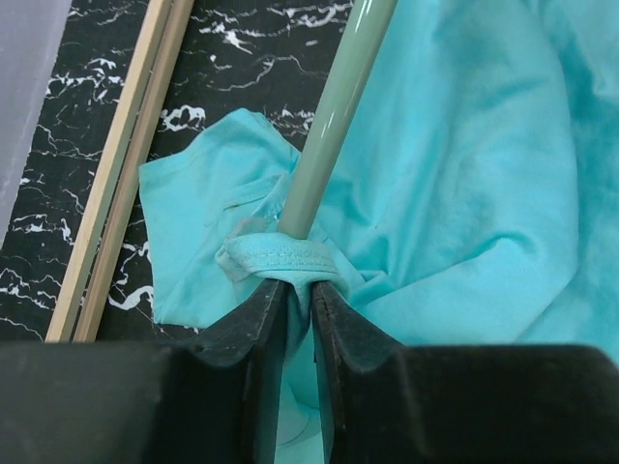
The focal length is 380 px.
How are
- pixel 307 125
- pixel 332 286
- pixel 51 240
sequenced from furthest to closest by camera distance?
pixel 51 240, pixel 307 125, pixel 332 286

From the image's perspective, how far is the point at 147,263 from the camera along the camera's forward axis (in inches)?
13.31

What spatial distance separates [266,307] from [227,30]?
0.33m

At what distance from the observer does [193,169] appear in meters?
0.33

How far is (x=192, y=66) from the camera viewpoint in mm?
359

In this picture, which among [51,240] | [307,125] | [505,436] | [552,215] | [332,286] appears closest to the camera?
[505,436]

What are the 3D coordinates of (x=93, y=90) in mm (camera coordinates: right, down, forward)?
(-216, -149, 388)

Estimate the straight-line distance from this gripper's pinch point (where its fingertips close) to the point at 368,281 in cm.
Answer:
10.6

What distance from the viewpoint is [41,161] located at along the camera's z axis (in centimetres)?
39.1

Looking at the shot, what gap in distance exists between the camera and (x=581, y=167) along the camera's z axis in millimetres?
246

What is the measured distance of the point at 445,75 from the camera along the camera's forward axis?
278mm

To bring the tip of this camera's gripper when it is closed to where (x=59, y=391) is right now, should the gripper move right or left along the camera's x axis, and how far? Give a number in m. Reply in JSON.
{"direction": "left", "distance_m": 0.019}

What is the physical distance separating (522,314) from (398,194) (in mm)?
120

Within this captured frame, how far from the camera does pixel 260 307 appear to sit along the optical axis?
0.345ft

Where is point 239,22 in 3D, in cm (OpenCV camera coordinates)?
(-5.9, -19.9, 35.3)

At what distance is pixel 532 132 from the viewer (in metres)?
0.23

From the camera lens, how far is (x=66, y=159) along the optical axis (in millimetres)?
383

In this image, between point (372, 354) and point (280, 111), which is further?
point (280, 111)

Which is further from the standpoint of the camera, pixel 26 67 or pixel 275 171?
pixel 26 67

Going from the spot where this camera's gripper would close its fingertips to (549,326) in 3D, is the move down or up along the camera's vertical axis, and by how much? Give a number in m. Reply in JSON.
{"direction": "down", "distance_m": 0.040}

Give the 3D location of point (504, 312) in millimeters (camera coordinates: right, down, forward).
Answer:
(107, 41, 199)

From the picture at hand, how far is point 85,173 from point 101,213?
0.09 meters

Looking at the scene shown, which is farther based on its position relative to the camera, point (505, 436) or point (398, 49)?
point (398, 49)

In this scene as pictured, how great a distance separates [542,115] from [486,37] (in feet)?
0.23

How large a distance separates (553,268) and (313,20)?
0.28 meters

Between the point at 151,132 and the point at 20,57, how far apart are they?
182 mm

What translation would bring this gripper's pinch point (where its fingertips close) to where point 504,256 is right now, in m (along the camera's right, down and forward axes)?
(0.115, -0.006, 0.063)
